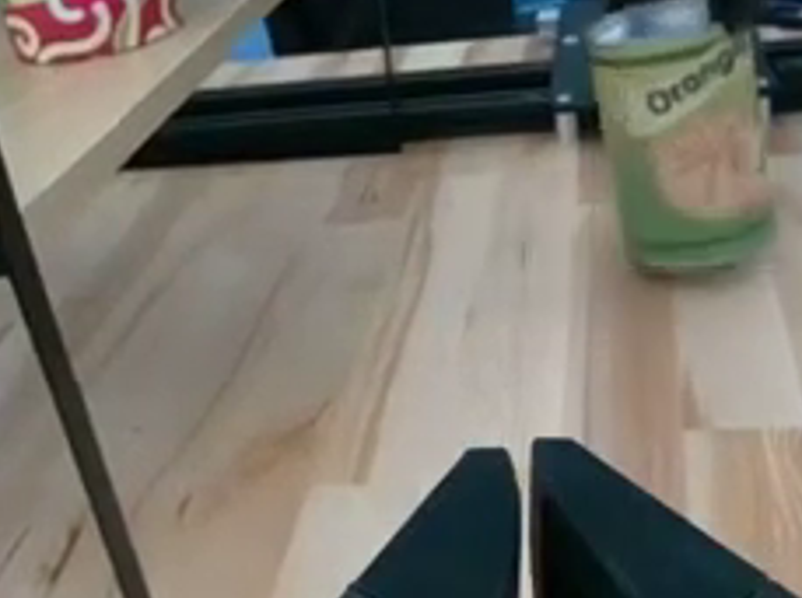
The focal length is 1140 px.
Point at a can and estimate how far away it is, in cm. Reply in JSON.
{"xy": [688, 148], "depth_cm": 46.7}
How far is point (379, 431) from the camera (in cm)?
42.9
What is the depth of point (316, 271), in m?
0.549
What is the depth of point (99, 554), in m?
0.387
